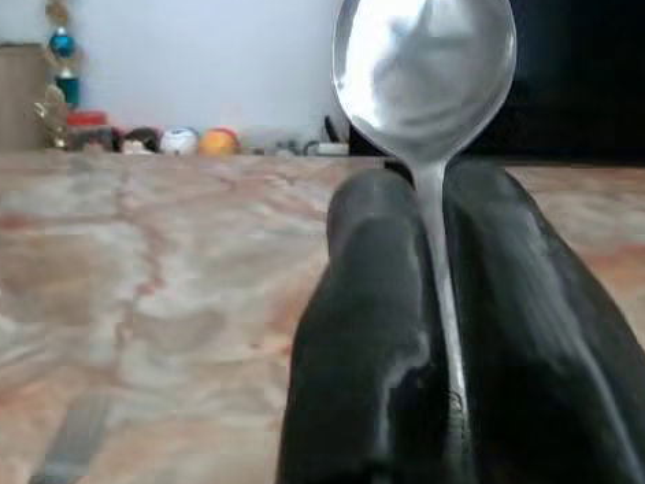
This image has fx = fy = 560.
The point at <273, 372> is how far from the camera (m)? About 0.379 m.
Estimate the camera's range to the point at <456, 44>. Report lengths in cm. 10.9 cm, roughly.
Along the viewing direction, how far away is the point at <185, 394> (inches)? About 14.2 in from the camera.
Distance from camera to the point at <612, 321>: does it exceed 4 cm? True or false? True
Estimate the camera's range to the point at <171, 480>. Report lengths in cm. I'd estimate 29.5 cm.
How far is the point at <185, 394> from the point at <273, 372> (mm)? Just about 58 mm.
